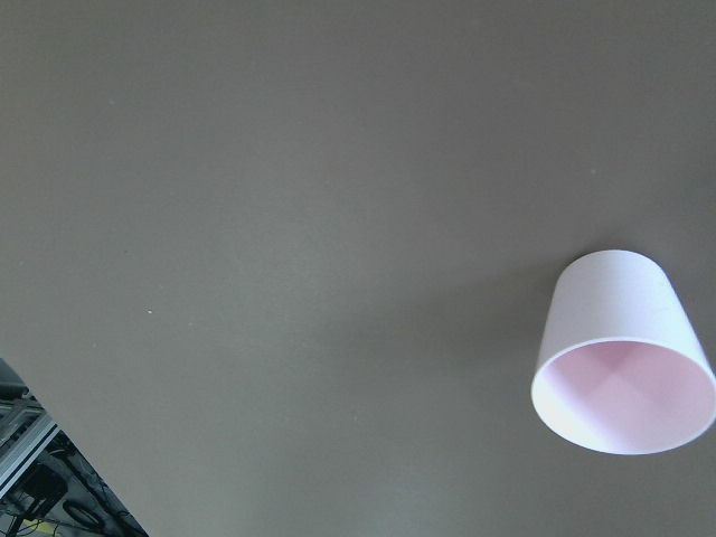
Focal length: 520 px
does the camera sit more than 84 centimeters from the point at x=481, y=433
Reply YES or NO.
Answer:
NO
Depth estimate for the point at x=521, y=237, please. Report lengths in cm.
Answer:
About 29.1 centimeters from the camera.
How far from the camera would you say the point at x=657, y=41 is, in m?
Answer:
Maybe 0.218 meters.
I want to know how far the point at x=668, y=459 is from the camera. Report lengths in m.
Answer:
It's roughly 0.359 meters from the lens.
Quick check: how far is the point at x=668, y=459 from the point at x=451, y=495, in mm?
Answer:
The distance is about 182 millimeters.
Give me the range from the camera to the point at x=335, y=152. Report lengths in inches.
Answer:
11.6 inches from the camera.
